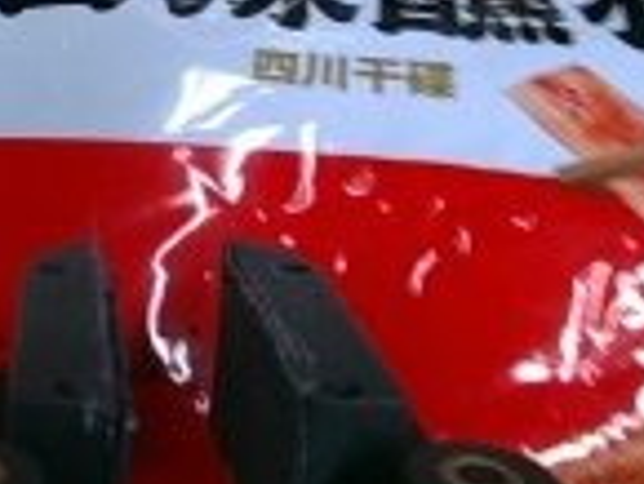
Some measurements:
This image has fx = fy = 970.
Q1. Is distance camera to the point at (x=424, y=95) smaller than 0.21 meters? Format: JSON
A1. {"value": true}

Q2. What's the camera depth reading for the point at (x=601, y=455), in meters? No need to be exact. Format: JSON
A2. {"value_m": 0.12}

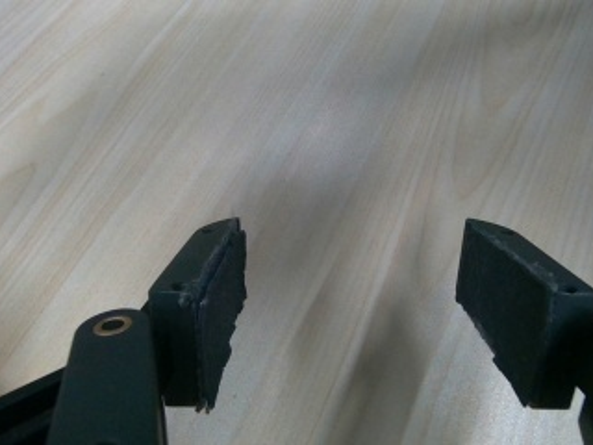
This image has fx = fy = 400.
Q3. Is distance camera to the point at (x=529, y=186) smaller than 0.07 meters? Format: JSON
A3. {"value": false}

Q4. What's the camera depth reading for the point at (x=399, y=26), in meters? No need to be exact. Format: JSON
A4. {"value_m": 0.19}

